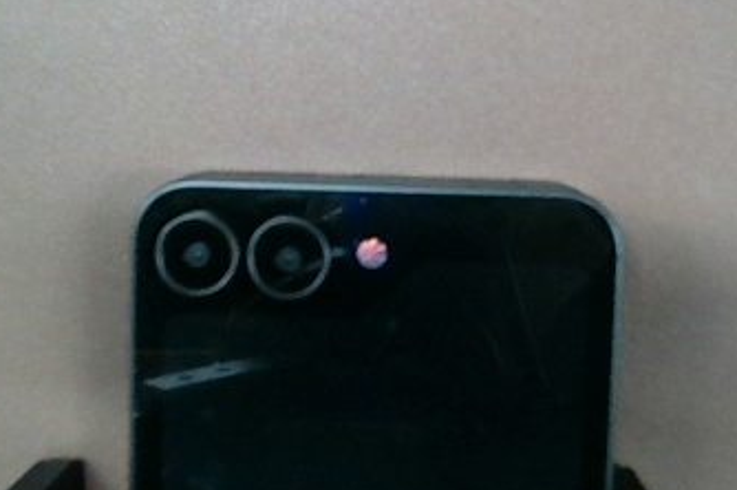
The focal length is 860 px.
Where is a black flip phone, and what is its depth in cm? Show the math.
Location: (374, 396)
Edges: (132, 432), (608, 442)
Size in pixels = √((608 − 132)² + (442 − 432)²) = 476 px
Real size ≈ 7.3 cm
Distance = focal length × real size ÷ size in pixels = 860 × 7.3 ÷ 476 = 13.2 cm
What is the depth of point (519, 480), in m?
0.131
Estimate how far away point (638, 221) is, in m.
0.139
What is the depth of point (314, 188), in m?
0.128
